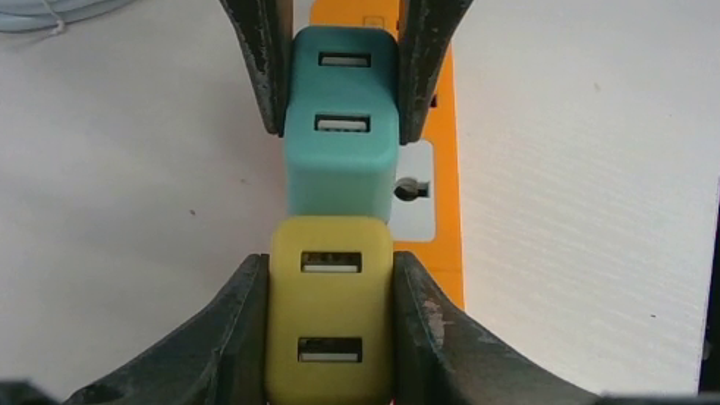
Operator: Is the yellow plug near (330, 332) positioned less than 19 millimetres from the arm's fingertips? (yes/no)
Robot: no
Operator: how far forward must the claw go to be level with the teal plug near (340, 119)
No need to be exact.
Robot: The teal plug near (340, 119) lies ahead of the gripper tips, along the gripper axis, by 2 centimetres.
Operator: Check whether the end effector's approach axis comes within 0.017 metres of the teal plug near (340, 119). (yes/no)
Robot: no
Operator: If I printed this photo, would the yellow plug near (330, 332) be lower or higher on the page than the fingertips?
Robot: The yellow plug near (330, 332) is lower in the photo.
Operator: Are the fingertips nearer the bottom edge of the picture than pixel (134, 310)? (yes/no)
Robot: No.
